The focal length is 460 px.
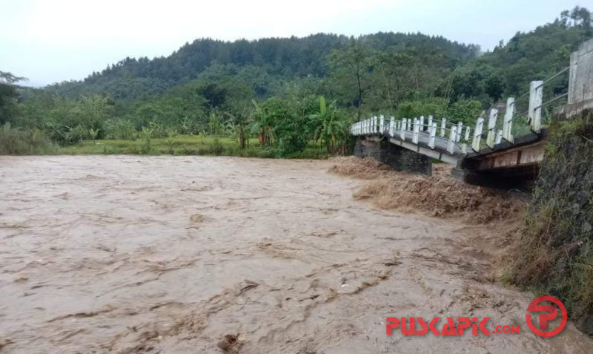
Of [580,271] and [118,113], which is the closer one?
[580,271]

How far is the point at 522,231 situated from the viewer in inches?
259

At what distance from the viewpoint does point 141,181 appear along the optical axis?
15656mm

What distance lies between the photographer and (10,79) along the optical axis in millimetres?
31500

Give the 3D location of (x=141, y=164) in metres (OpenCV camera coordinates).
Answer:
(-7.17, -0.58, 21.53)

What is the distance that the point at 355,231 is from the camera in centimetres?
923

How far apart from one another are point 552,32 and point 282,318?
59.4 m

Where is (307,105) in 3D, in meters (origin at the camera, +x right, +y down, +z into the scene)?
(0.64, -4.23, 27.59)

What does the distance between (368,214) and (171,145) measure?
68.2 ft

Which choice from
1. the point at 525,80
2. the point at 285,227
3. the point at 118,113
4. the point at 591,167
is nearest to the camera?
the point at 591,167

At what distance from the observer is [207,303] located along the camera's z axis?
5473mm

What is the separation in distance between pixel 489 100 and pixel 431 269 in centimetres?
3111

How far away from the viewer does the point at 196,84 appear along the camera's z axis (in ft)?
174

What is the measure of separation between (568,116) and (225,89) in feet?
154

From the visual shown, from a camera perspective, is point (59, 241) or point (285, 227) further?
point (285, 227)

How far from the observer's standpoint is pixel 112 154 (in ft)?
87.5

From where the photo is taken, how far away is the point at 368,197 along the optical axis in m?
13.0

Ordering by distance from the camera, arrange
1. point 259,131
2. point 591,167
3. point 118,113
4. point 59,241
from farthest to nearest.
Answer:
point 118,113 → point 259,131 → point 59,241 → point 591,167

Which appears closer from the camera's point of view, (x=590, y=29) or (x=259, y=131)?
(x=259, y=131)

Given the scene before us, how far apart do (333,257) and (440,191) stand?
507 cm

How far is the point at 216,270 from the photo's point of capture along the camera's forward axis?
6.64m

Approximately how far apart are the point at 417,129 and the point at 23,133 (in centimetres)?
2308

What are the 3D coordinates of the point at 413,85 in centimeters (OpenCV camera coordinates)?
(887, -689, 3506)
